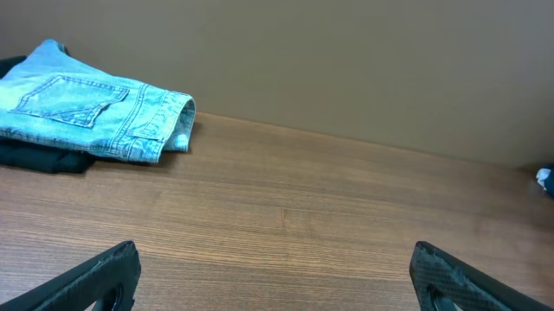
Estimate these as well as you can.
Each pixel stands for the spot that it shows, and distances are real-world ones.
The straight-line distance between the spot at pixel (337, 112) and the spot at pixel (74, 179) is 48.9 cm.
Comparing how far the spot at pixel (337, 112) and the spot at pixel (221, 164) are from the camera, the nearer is the spot at pixel (221, 164).
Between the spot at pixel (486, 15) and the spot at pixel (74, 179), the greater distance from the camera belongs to the spot at pixel (486, 15).
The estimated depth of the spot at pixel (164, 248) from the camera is 29.0 cm.
